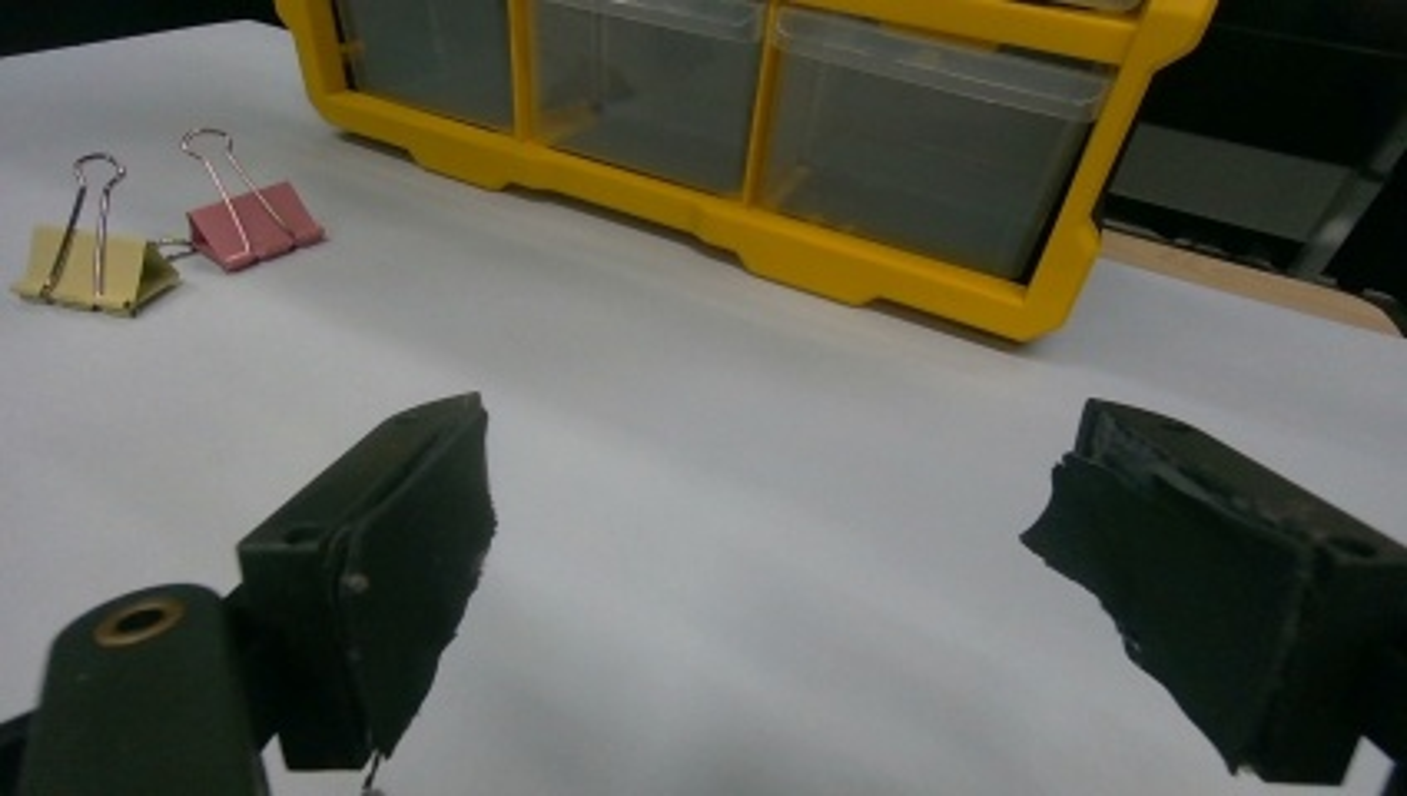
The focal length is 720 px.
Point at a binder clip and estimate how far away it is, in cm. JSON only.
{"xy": [250, 227], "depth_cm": 28.8}
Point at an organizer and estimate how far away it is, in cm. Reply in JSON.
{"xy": [871, 140], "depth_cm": 27.7}
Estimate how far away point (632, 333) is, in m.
0.276
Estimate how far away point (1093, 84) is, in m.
0.228
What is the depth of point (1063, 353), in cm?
29.1
